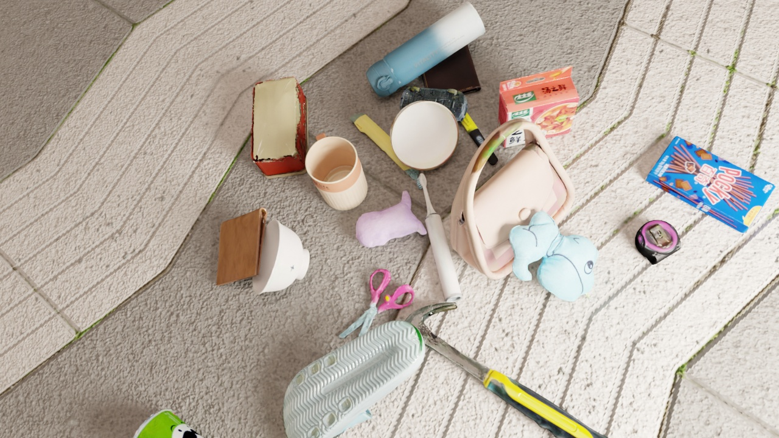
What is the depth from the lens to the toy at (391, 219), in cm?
89.2
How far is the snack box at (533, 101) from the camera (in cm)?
88.5
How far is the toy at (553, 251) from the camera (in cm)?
79.3
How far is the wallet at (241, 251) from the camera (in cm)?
90.0
